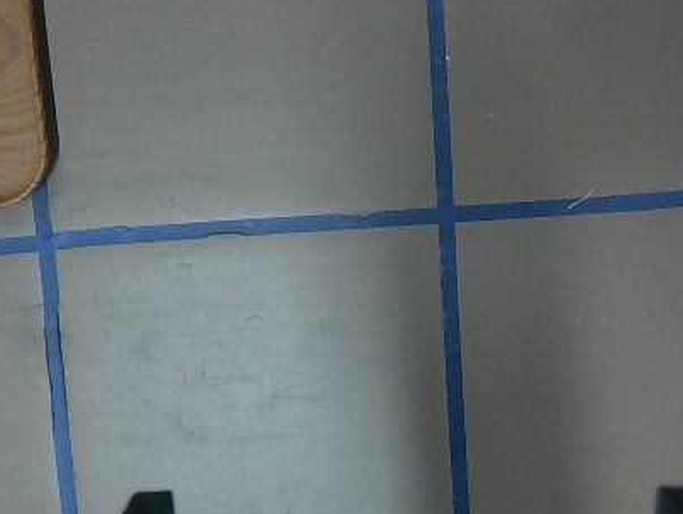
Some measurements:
Input: depth of point x=334, y=78
A: 837mm B: 461mm C: 254mm
Output: B: 461mm
Input: the depth at point x=178, y=245?
A: 474mm B: 719mm
Output: A: 474mm
Input: Where along the depth axis is point x=527, y=192, counting from the camera?
A: 113mm B: 56mm C: 230mm D: 467mm
Output: D: 467mm
